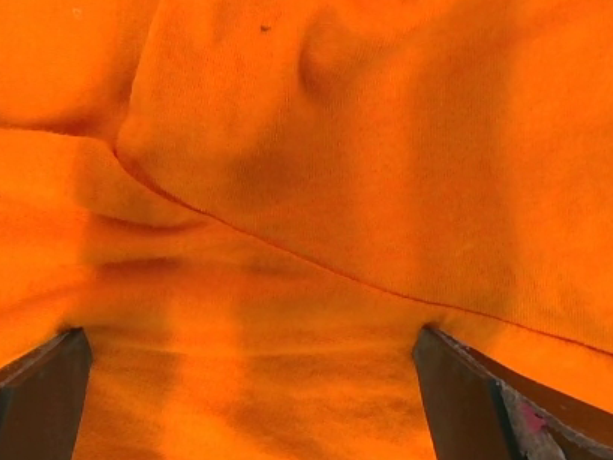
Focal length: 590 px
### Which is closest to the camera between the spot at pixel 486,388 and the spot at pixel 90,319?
The spot at pixel 486,388

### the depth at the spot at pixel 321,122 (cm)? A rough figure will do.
14 cm

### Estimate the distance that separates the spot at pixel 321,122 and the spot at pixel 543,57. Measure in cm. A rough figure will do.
5 cm

